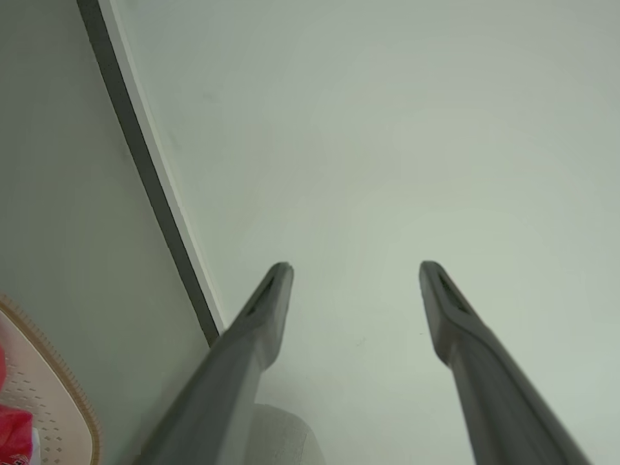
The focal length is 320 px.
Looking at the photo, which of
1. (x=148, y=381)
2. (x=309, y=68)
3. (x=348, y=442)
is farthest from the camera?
(x=348, y=442)

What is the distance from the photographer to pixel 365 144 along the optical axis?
1.976 feet

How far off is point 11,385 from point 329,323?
0.582 m

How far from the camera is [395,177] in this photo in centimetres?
61.7

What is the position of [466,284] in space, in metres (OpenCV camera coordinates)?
(0.361, 0.120, 0.682)

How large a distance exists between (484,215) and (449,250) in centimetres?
10.3

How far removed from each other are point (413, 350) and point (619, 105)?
26.63 inches

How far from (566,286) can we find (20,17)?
1112 mm

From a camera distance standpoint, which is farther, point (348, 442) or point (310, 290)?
point (348, 442)

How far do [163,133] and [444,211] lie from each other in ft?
1.939

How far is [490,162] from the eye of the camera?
0.571m

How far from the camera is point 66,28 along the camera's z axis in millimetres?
567

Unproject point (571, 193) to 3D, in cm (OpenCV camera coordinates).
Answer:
(52.0, -8.0, 56.2)

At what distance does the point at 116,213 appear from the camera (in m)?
0.643

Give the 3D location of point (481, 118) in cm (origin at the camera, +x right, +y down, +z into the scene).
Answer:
(31.3, -20.9, 54.5)

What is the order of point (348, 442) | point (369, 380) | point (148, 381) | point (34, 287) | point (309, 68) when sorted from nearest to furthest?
point (34, 287)
point (309, 68)
point (148, 381)
point (369, 380)
point (348, 442)

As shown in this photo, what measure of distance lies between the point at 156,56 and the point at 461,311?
705 mm

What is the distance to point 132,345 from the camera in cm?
64.2

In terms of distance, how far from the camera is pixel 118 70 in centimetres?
62.3

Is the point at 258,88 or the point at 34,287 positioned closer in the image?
the point at 34,287

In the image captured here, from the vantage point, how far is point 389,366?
81.9 centimetres

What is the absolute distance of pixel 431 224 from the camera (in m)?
0.642
